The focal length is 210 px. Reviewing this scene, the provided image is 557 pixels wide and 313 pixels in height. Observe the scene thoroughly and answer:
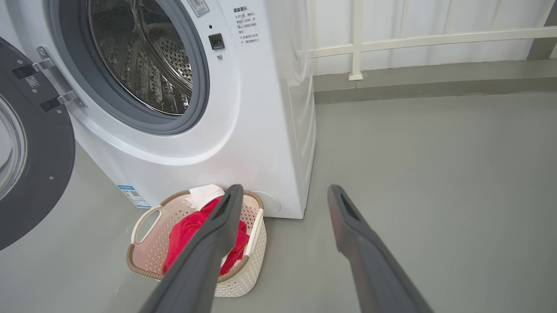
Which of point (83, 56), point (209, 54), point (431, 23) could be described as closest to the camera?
point (209, 54)

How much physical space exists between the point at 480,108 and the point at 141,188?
1.32 m

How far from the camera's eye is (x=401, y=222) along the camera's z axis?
1.774ft

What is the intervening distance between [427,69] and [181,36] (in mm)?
1238

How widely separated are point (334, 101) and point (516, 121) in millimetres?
721

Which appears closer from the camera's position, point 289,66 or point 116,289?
point 289,66

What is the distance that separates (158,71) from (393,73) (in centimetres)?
113.0

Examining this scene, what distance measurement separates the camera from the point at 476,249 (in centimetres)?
45.2

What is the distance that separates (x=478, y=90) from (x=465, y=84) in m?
0.07

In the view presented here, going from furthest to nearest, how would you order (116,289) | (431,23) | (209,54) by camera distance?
(431,23), (116,289), (209,54)

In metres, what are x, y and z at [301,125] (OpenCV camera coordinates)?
(0.061, -0.074, 0.540)

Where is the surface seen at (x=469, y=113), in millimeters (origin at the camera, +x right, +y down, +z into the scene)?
(788, -170, 848)

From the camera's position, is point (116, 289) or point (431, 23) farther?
point (431, 23)

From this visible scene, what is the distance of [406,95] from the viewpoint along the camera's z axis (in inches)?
41.13

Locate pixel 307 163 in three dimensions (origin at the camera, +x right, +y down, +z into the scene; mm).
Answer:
(93, 26, 650)

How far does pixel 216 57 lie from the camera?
14.58 inches

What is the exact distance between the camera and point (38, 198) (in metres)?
0.45

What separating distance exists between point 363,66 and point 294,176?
1.06 metres

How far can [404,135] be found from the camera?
32.10 inches

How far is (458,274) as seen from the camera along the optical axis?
423 mm

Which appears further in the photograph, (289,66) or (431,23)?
(431,23)

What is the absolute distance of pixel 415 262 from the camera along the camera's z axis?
0.46 metres

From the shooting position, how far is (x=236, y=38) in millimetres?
327
